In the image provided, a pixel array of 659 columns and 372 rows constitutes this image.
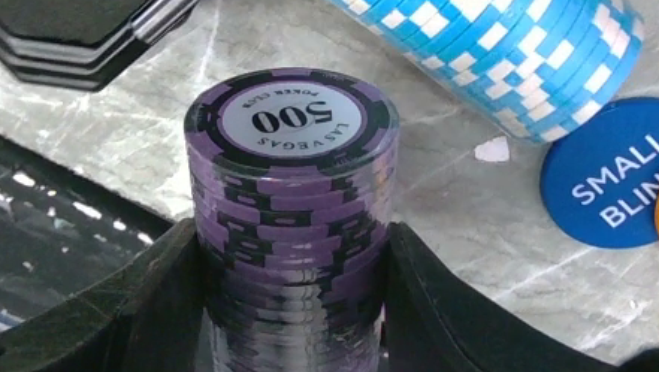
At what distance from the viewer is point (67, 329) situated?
0.276ft

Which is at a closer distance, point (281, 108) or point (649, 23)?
point (281, 108)

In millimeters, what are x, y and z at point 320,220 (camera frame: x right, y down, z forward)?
(-2, 6, 112)

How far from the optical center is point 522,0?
12.5cm

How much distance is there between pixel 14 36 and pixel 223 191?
51mm

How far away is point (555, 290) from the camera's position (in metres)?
0.213

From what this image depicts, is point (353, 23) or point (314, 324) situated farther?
point (353, 23)

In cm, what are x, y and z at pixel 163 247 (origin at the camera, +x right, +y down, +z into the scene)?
(-3.1, 1.1, 12.3)

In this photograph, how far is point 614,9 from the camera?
13.4 centimetres

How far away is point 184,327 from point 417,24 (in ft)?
0.244

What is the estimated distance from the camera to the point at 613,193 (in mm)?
187

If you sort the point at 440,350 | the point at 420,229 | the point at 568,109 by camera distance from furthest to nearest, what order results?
the point at 420,229, the point at 568,109, the point at 440,350

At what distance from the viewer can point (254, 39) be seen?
17.3 cm

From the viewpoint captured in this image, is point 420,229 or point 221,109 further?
point 420,229

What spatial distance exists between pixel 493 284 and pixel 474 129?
58mm

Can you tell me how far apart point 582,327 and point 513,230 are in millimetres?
48

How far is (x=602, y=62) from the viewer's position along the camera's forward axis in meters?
0.132

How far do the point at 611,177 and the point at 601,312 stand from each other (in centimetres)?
5.5

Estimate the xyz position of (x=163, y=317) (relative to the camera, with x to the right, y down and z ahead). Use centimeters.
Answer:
(-2.7, 2.1, 10.5)

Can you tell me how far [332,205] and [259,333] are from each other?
0.111 feet

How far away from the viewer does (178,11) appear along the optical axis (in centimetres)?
11.4

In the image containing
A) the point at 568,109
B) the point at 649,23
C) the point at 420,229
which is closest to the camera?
the point at 568,109

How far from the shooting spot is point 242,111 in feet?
0.397
